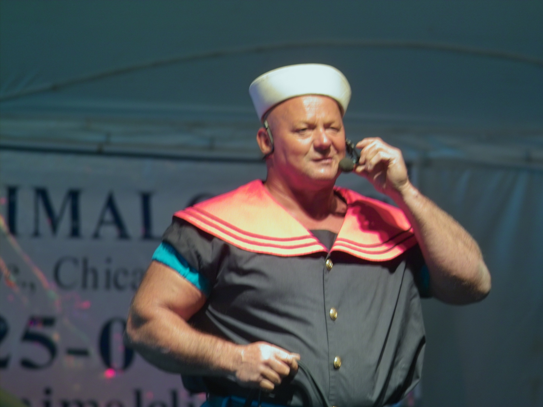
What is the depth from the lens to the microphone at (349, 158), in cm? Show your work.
Edges: (350, 140), (341, 171)
True span parallel to the image plane: about 6.8 cm
Apparent span = sqrt((350 - 341)^2 + (171 - 140)^2) = 32 px
Focal length: about 3160 px
Distance from the camera = focal length * true span / apparent span = 3160 * 6.8 / 32 = 671.5 cm
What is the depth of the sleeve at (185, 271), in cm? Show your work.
Edges: (155, 249), (210, 287)
True span parallel to the image plane: about 14.0 cm
Apparent span = sqrt((210 - 155)^2 + (287 - 249)^2) = 67 px
Distance from the camera = focal length * true span / apparent span = 3160 * 14.0 / 67 = 660.3 cm
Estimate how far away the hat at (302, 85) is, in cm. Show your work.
Edges: (249, 94), (350, 87)
True span parallel to the image plane: about 21.7 cm
Apparent span = sqrt((350 - 249)^2 + (94 - 87)^2) = 101 px
Distance from the camera = focal length * true span / apparent span = 3160 * 21.7 / 101 = 678.9 cm
